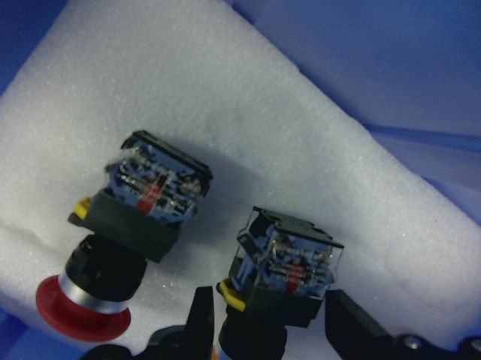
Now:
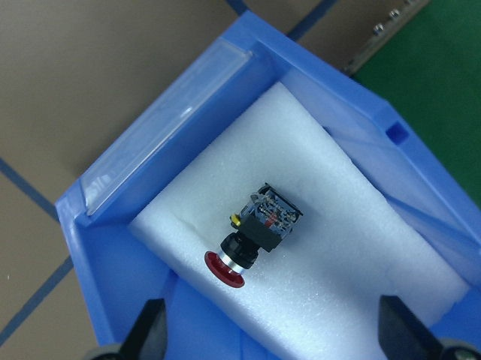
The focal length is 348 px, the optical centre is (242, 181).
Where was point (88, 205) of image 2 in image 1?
out of view
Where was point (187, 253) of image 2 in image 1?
[27, 282]
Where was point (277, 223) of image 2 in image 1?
[163, 201]
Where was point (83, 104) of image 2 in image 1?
out of view
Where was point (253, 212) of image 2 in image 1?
[109, 187]
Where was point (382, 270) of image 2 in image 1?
[378, 256]
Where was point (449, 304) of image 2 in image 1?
out of view
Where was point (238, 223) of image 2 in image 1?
[84, 216]
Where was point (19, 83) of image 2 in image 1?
out of view
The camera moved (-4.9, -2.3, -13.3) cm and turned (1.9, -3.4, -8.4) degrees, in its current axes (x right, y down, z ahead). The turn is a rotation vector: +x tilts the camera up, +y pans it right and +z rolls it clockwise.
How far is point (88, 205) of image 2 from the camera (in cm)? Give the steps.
Match in image 1: out of view, so can't triangulate
Depth ≈ 25.0 cm
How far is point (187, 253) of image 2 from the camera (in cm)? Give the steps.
Match in image 1: (27, 282)
Lens distortion: small
Corrected for the turn = (27, 282) rotated by (-1.9, 3.4, 8.4) degrees = (40, 261)
Parallax in x = 40 − 187 = -147 px
Pixels from centre = 40 − 242 = -202 px
Depth = (focal length × move right − pixels from centre × move ahead) / parallax = (348 × (-4.9) − (-202) × (-13.3)) / (-147) = (-1705.2 − 2686.6) / (-147) = -4391.8 / (-147) = 29.9 cm
